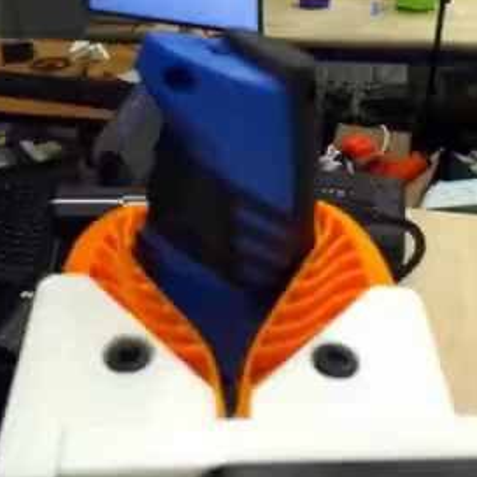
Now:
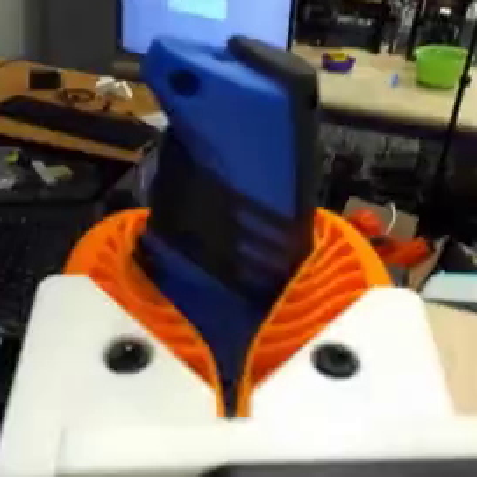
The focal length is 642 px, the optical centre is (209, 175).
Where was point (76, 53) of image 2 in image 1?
[46, 20]
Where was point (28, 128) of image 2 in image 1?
[4, 102]
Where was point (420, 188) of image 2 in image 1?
[412, 114]
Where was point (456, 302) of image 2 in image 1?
[458, 207]
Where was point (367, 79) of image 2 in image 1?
[346, 12]
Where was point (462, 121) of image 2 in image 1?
[446, 40]
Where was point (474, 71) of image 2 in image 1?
out of view
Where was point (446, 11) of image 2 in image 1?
out of view
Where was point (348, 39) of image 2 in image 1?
out of view
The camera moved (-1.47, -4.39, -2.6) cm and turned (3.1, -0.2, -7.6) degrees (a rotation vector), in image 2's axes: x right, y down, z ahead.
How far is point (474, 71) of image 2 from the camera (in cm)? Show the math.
Same point in image 1: out of view, so can't triangulate
Estimated depth ~ 267.5 cm
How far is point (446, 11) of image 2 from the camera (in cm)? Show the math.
Same point in image 1: out of view, so can't triangulate
Estimated depth ~ 317.4 cm
